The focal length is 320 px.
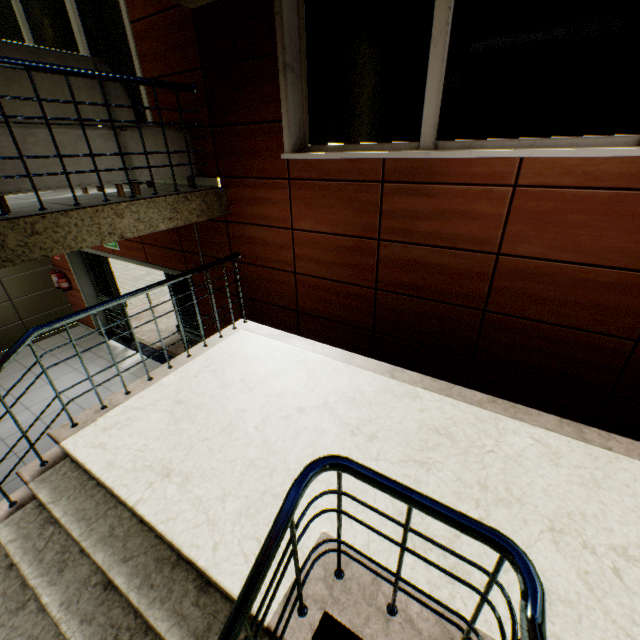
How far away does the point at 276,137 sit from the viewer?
10.2ft

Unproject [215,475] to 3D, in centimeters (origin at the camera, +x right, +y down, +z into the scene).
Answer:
(-78, 116, 239)

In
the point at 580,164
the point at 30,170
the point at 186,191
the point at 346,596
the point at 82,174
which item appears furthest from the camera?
the point at 186,191

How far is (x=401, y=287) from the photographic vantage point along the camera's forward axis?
3.08 meters

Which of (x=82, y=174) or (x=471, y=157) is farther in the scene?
(x=82, y=174)

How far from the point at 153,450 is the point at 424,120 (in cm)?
341

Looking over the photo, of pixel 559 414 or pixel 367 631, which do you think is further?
pixel 559 414

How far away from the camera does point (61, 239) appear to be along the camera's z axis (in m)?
2.48

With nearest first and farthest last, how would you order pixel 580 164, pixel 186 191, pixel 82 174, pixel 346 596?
pixel 346 596, pixel 580 164, pixel 82 174, pixel 186 191

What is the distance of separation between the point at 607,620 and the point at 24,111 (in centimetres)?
487

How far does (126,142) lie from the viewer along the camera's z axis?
303 cm

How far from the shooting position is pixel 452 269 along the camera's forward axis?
2.76 metres

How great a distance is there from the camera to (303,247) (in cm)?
349

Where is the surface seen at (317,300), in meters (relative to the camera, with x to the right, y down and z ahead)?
(-0.03, -0.23, 3.71)

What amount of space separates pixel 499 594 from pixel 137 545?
7.32 ft

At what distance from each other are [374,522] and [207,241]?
12.2 ft

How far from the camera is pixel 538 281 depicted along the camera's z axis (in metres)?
2.46

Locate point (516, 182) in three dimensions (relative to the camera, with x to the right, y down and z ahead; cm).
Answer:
(140, -98, 227)

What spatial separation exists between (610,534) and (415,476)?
1.16 meters

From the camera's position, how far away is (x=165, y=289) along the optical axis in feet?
38.3

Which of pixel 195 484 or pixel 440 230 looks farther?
pixel 440 230

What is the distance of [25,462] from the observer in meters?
4.61

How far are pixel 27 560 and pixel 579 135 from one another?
188 inches
